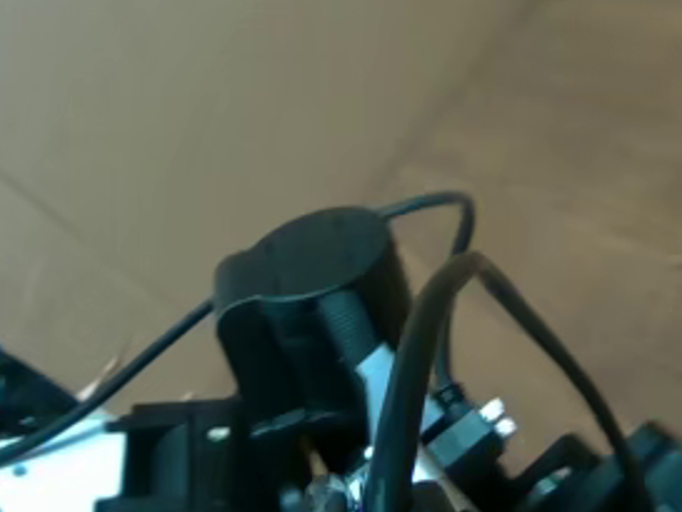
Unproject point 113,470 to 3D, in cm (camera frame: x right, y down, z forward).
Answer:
(-8.6, 8.2, 32.1)

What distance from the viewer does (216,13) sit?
2.918 feet

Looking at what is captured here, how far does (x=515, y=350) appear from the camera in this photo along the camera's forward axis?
0.656 metres

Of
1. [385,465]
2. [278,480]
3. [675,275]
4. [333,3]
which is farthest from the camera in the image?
[333,3]

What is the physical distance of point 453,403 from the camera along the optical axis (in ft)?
0.704

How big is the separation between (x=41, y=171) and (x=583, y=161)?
55.9cm

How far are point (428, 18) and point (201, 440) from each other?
0.753 m

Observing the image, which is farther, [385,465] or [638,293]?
[638,293]

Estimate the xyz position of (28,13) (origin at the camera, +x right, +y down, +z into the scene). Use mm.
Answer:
(-313, -245, 829)

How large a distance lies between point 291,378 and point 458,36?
2.591 ft

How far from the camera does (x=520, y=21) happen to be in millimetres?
1011

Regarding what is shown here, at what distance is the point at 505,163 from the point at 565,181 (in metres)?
0.100

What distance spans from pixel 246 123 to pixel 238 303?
0.685 m

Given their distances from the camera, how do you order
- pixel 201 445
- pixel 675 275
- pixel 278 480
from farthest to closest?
1. pixel 675 275
2. pixel 201 445
3. pixel 278 480

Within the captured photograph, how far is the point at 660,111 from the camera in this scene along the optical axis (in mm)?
705

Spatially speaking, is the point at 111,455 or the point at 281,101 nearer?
the point at 111,455

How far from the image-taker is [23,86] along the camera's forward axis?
0.847 meters

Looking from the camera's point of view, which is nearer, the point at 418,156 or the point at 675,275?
the point at 675,275

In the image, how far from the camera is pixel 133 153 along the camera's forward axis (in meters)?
0.904

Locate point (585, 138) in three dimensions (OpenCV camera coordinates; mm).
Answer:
(237, -113, 763)

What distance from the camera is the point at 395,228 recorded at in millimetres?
912

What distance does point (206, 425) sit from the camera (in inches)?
13.45

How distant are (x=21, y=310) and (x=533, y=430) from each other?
58.7 cm
